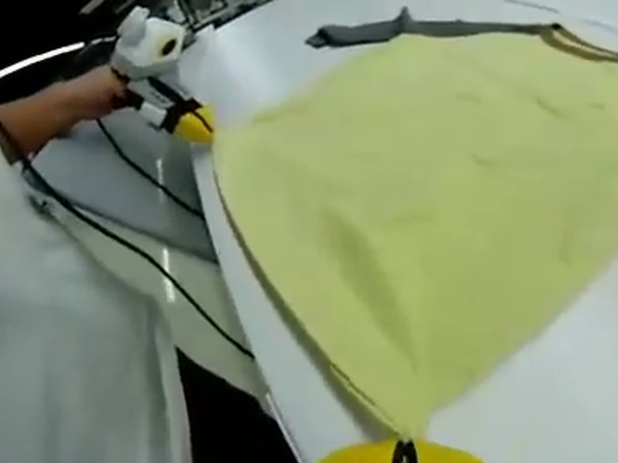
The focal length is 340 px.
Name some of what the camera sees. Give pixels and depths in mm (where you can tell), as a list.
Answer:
- black cable (191, 298)
- grey sleeve (376, 29): 470 mm

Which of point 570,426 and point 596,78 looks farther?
point 596,78

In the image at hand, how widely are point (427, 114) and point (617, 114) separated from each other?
0.508 feet

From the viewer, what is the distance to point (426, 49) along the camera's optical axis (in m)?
0.342

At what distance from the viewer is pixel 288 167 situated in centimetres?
28.1

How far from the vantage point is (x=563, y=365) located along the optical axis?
0.106m

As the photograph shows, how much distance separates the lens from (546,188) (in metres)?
0.160

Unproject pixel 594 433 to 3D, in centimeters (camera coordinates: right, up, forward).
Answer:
(10.8, -7.7, 8.1)

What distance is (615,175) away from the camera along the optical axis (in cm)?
14.3

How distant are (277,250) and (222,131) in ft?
0.815

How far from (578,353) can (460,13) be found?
527 mm

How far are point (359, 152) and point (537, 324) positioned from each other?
17.5cm

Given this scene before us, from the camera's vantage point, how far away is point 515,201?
16.2cm

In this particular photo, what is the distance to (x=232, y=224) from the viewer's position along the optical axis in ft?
0.892

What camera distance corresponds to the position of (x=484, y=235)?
0.157 m

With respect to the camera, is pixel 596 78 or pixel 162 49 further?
pixel 162 49

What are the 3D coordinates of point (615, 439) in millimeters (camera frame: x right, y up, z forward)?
(115, -79, 74)

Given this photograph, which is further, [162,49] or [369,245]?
[162,49]
